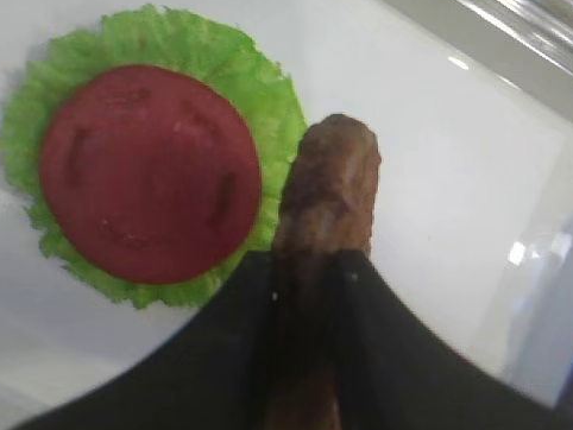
The z-distance from the camera to the point at (448, 185) is 28.0 cm.
Of the two, the point at (323, 367) and the point at (495, 390), the one nearest the camera is the point at (495, 390).
The camera is separated from the point at (272, 115) by 23.4 cm.
From the viewpoint of this photo, the point at (309, 324) is 11.8 cm away.
The estimated depth of the point at (106, 166) from the camera is 21.8 cm.
The camera is separated from the point at (163, 209) by 22.2 cm.
distance from the point at (495, 390) to the point at (106, 166) is roughly 17.9 cm
